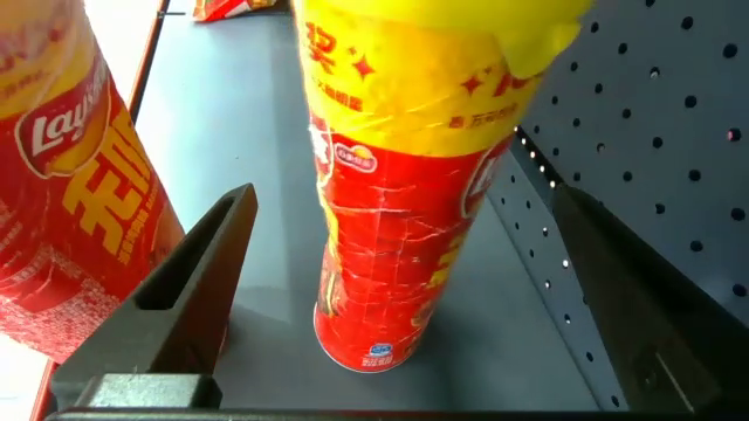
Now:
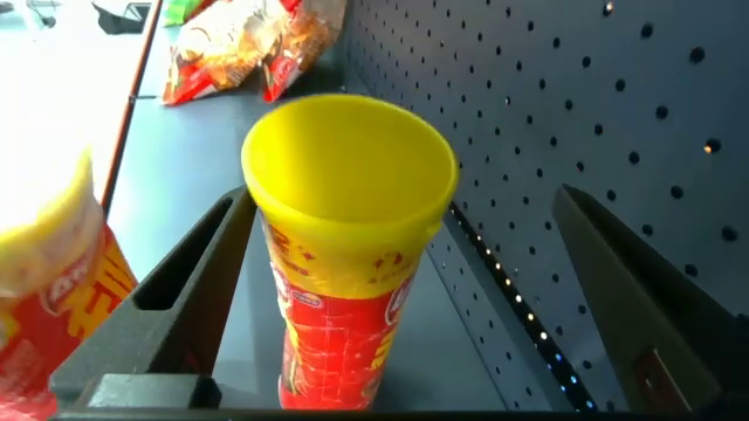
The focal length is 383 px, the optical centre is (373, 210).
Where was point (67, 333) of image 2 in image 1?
[61, 205]
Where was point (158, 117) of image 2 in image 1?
[188, 34]
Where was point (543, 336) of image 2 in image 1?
hidden
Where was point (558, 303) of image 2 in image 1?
[661, 239]
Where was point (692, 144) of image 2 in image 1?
out of view
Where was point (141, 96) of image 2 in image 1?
[169, 12]
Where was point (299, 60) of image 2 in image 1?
out of view
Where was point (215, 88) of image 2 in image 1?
[249, 6]
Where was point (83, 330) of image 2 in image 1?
[83, 208]
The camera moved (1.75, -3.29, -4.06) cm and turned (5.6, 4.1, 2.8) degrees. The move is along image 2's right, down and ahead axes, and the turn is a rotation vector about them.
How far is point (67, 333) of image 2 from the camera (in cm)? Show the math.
Same point in image 1: (61, 205)
Lens distortion: small
Corrected for the turn = (61, 205) rotated by (-5.6, -4.1, -2.8) degrees = (12, 260)
Shift in y = 260 - 333 = -73 px
Pixels from centre = 260 - 210 = 50 px
Depth = (focal length * move down - pixels from centre * move ahead) / shift = (383 * (-3.29) - 50 * (-4.06)) / (-73) = (-1260.07 - (-203)) / (-73) = -1057.07 / (-73) = 14.5 cm
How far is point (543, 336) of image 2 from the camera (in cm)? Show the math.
Same point in image 1: hidden, so can't triangulate
Estimated depth ~ 26.4 cm
